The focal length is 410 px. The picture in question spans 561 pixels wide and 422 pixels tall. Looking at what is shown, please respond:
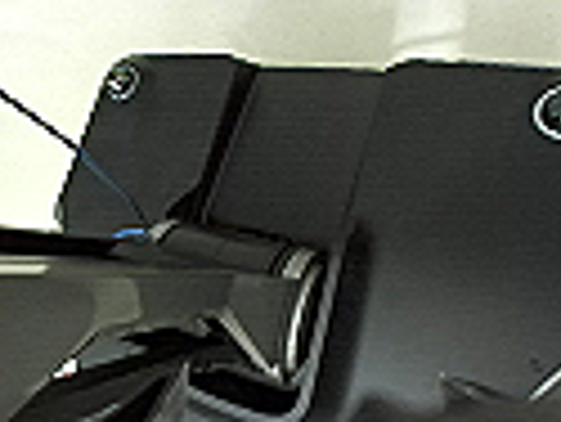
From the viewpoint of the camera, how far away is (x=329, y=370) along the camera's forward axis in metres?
0.384

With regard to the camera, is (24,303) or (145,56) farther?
(145,56)

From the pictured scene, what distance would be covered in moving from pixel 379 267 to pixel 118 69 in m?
0.463

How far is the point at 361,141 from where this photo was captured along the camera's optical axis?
473 mm

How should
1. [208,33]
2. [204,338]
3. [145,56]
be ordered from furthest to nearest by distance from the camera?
[208,33] > [145,56] > [204,338]

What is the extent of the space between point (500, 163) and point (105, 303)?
0.375 m

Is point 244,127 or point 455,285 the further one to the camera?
point 244,127

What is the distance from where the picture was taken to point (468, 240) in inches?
15.39

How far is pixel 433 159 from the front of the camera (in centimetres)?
41.3

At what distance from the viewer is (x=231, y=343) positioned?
0.301m

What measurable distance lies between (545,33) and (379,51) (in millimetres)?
256

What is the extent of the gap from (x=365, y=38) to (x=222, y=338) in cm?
65.3

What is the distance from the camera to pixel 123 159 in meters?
0.552

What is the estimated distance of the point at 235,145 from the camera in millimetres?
538

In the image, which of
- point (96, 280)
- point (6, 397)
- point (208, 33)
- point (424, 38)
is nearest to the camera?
point (6, 397)

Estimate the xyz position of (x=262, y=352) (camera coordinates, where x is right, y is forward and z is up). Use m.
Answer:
(-0.014, 0.309, -0.108)

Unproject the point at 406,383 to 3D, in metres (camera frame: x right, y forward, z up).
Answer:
(0.113, 0.372, -0.157)

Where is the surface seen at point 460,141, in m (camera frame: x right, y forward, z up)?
(0.177, 0.411, 0.069)

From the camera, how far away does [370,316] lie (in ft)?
1.278

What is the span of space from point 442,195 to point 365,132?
11.9cm

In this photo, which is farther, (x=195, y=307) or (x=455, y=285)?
(x=455, y=285)

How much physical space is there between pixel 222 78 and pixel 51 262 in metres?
0.416

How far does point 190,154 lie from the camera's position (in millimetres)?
513
